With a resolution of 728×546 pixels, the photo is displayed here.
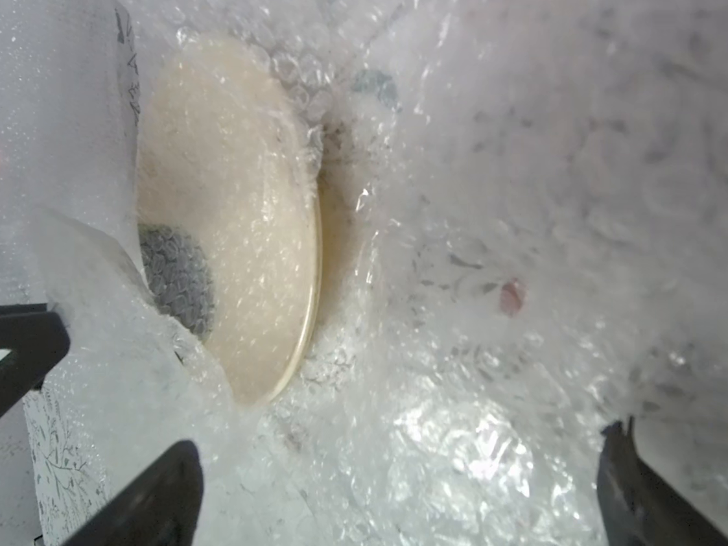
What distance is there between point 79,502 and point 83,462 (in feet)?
0.214

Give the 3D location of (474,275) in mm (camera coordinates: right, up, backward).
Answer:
(34, 0, -130)

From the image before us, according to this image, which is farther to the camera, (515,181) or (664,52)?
(515,181)

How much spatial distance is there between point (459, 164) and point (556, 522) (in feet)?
0.324

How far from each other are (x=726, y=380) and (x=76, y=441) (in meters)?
0.556

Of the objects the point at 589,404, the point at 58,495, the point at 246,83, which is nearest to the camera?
the point at 589,404

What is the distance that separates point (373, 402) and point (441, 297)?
5.2 cm

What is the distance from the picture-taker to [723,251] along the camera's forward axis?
0.283ft

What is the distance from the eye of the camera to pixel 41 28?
1.306 ft

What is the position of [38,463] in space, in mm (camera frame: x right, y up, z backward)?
(-426, -230, -643)

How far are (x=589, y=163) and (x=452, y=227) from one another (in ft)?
0.142

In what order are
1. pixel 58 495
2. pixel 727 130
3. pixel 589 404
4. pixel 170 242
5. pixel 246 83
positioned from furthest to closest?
1. pixel 58 495
2. pixel 170 242
3. pixel 246 83
4. pixel 589 404
5. pixel 727 130

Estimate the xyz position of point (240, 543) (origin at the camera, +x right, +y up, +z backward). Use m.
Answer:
(-0.066, -0.137, -0.263)

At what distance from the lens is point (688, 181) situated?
0.088 metres

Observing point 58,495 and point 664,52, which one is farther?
point 58,495

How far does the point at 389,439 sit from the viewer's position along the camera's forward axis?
166 millimetres

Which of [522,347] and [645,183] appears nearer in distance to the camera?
[645,183]

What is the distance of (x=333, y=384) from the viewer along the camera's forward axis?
185mm

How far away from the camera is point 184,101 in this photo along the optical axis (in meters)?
0.214

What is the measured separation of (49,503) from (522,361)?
28.04 inches

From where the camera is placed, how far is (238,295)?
0.215 m

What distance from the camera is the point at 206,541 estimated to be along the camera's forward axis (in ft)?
0.969

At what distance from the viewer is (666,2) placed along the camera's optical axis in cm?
8.4
